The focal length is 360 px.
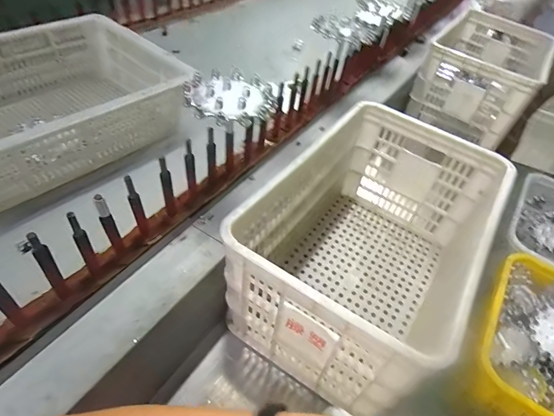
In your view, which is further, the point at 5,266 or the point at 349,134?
the point at 349,134

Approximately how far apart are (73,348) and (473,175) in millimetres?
790

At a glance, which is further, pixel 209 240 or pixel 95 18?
pixel 95 18

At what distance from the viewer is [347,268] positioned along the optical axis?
2.689ft

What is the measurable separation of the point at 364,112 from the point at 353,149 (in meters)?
0.109

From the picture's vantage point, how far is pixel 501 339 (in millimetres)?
1107

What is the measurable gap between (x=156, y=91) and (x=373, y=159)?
51.9 cm

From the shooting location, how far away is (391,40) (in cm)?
116.6

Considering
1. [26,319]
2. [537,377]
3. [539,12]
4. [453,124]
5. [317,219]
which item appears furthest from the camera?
[539,12]

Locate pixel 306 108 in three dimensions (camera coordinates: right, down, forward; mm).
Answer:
(74, -246, 898)

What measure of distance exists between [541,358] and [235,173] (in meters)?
1.014

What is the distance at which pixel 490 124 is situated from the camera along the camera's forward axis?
3.673ft

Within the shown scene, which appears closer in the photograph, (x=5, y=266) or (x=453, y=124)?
(x=5, y=266)

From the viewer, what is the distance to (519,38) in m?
1.322

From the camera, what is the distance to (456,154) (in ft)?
2.488

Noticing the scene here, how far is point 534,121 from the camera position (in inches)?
75.13

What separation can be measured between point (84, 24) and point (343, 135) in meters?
0.687

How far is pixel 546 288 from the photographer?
1.171 m

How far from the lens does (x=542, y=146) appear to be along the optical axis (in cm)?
198.0

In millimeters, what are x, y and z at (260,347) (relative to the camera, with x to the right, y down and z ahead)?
(-31, 268, 679)

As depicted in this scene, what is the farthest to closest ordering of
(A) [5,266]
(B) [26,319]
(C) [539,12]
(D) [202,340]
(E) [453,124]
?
(C) [539,12] → (E) [453,124] → (D) [202,340] → (A) [5,266] → (B) [26,319]

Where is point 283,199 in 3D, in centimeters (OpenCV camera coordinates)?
(1.3, -1.5, 66.1)

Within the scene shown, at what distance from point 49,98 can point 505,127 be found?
128.5 centimetres
